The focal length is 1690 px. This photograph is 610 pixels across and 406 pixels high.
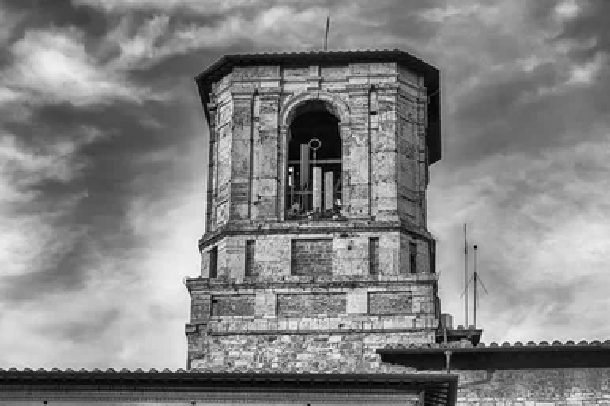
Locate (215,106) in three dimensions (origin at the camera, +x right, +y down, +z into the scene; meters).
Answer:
(-2.51, -2.71, 47.56)

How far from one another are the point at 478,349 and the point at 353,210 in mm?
7943

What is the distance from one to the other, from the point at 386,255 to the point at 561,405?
309 inches

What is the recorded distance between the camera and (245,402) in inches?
1292

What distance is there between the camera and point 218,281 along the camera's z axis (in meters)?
44.0

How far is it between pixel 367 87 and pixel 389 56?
110cm

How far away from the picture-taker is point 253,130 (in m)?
46.3

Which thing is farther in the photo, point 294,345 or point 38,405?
point 294,345

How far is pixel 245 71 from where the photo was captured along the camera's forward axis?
155 feet

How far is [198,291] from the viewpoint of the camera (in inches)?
1730

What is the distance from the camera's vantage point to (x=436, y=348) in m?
38.0

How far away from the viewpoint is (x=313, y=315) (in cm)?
4350

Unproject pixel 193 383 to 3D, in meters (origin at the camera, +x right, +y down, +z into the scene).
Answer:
(-2.17, 3.51, 32.83)

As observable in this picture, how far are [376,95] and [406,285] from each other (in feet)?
19.5

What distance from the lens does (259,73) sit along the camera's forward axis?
47208 millimetres

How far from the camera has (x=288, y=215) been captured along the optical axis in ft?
149

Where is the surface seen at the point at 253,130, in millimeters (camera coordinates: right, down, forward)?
(-1405, -1988, 46291)

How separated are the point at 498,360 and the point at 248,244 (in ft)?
29.0

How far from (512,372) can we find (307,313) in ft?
22.9

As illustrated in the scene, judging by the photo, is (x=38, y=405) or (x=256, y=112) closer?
(x=38, y=405)

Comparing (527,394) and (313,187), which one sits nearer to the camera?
(527,394)
